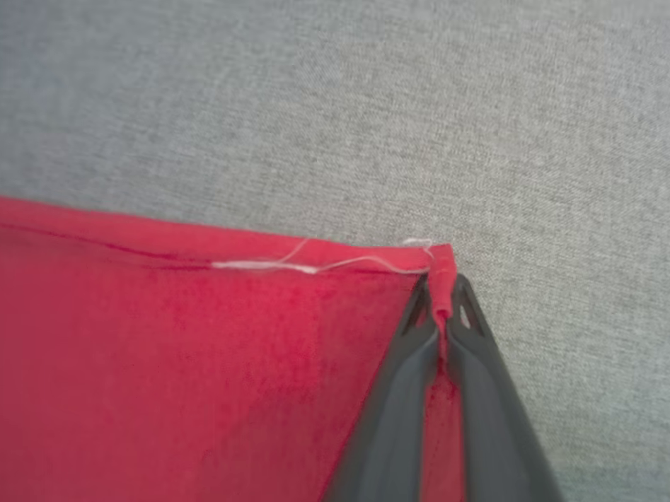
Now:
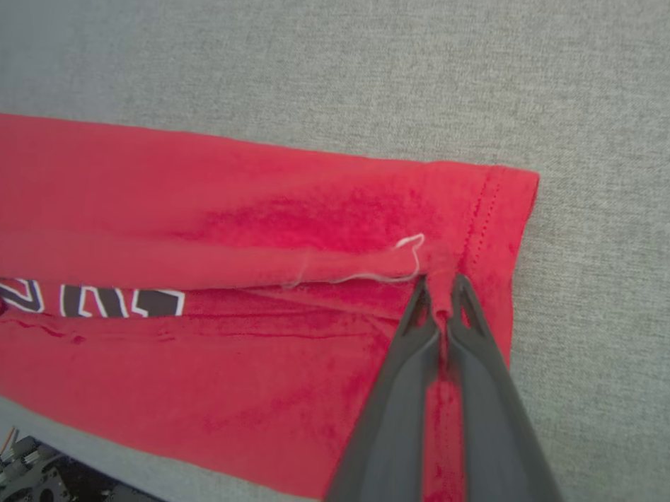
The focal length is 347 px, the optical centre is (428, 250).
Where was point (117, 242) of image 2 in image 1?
out of view
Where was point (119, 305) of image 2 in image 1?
out of view
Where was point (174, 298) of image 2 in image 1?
out of view
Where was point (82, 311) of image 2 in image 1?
out of view
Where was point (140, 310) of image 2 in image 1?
out of view
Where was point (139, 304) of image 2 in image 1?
out of view
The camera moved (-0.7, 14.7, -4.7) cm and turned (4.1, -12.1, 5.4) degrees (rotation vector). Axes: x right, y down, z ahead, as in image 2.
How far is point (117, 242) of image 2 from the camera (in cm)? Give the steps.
Match in image 1: out of view, so can't triangulate
Depth ≈ 16.1 cm
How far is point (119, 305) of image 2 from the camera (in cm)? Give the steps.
Match in image 1: out of view, so can't triangulate
Depth ≈ 15.8 cm
